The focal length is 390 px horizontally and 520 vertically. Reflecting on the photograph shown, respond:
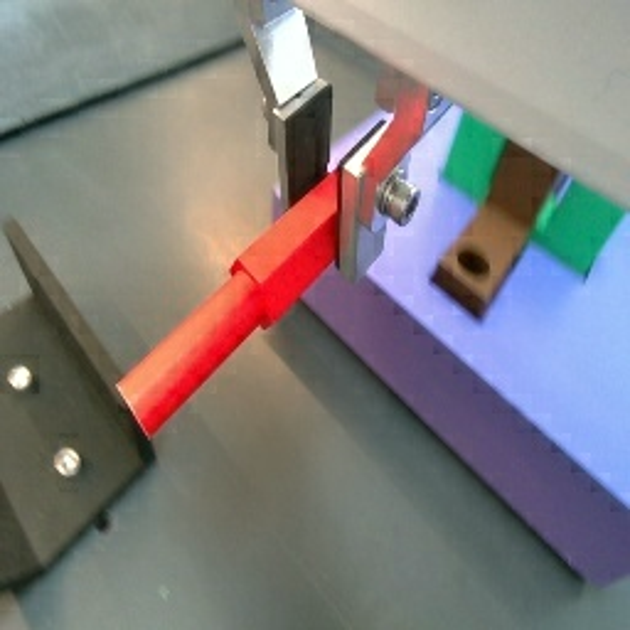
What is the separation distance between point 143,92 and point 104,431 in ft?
0.94

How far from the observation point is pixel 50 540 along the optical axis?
0.17 meters

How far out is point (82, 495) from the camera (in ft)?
0.59

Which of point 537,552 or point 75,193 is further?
point 75,193

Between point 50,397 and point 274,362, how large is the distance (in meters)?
0.12

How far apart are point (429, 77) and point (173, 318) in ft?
0.68

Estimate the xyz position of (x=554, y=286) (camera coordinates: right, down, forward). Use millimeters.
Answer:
(144, -12, 222)

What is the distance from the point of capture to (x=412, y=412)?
9.16 inches

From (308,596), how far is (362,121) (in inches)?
13.32

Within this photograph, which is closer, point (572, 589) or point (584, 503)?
point (584, 503)

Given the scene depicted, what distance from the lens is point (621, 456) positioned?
0.556ft

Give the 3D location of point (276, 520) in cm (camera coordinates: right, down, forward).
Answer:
(-1.6, 7.8, 19.2)

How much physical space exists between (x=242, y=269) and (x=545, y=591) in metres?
0.19

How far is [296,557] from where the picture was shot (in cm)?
18.5

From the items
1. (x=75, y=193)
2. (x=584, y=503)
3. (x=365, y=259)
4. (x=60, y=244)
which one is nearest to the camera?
(x=365, y=259)

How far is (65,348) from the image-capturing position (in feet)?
0.72

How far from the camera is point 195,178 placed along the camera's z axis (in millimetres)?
321

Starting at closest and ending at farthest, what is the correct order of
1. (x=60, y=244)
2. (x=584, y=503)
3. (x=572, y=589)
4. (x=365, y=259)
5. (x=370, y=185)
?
(x=370, y=185) < (x=365, y=259) < (x=584, y=503) < (x=572, y=589) < (x=60, y=244)

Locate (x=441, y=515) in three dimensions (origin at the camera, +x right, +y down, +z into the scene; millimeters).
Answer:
(71, 80, 203)

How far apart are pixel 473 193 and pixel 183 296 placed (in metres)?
0.20

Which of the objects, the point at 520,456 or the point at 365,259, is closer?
the point at 365,259

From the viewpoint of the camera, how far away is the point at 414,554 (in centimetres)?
19.1

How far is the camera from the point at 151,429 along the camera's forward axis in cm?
11.8
